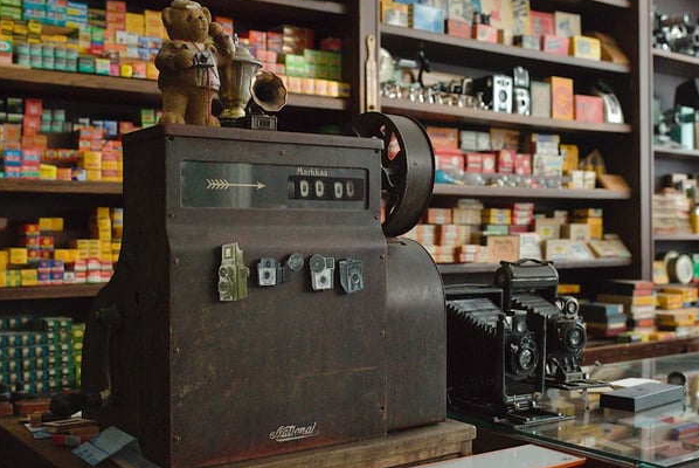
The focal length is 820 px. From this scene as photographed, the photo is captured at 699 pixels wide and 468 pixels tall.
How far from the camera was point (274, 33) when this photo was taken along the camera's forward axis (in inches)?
138

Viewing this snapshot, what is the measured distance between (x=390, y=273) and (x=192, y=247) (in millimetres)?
417

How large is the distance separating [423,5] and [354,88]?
2.22 ft

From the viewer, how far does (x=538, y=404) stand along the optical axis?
6.32 feet

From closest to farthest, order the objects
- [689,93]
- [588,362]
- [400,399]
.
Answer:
[400,399]
[588,362]
[689,93]

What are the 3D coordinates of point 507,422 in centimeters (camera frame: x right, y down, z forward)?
(35, 41, 178)

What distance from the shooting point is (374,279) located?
4.65 ft

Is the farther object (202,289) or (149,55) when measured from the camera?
(149,55)

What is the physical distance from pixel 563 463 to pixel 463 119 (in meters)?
2.85

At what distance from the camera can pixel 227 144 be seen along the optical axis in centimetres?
128

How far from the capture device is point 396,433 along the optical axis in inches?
58.1

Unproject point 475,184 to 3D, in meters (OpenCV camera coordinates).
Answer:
(0.62, -0.25, 4.06)

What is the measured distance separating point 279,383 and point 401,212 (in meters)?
0.45

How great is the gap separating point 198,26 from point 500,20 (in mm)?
3127

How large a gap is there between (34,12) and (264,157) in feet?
6.49

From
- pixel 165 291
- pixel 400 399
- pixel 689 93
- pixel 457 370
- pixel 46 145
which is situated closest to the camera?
pixel 165 291

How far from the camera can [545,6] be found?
4725mm

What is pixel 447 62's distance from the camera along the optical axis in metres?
4.41

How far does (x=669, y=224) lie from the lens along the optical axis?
4.91 m

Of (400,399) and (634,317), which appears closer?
(400,399)

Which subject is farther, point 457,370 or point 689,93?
point 689,93

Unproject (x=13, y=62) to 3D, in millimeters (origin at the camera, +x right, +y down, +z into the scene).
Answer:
(-1164, -593, 2869)

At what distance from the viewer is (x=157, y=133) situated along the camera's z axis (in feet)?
4.05
